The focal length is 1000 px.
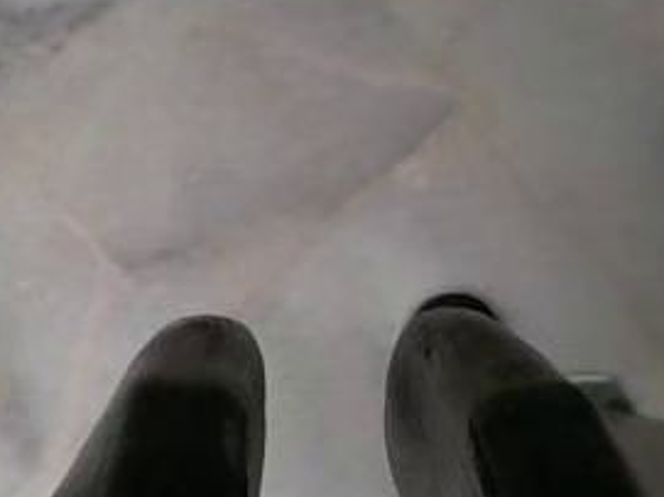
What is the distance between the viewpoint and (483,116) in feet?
2.211

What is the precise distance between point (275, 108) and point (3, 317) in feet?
0.745

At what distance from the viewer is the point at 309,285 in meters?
0.659

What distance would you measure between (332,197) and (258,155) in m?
0.056

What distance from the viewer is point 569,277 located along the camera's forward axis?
2.204 ft

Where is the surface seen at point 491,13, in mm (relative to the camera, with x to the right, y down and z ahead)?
(105, -156, 678)

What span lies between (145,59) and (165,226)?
11.2cm

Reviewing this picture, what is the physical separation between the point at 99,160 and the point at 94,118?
0.092 feet

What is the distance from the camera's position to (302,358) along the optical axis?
0.656 meters

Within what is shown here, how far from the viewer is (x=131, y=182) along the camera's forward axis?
0.654 m

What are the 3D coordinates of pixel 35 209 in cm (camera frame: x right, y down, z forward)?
(-19.7, -2.6, 64.9)

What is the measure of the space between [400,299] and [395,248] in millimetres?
34

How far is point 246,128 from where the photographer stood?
2.171 feet

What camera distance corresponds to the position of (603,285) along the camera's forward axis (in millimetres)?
673

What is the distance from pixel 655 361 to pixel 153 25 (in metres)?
0.400

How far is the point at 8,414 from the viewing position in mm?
641

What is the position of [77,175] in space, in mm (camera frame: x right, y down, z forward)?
(-169, -49, 652)

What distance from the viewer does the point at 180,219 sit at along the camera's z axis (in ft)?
2.149
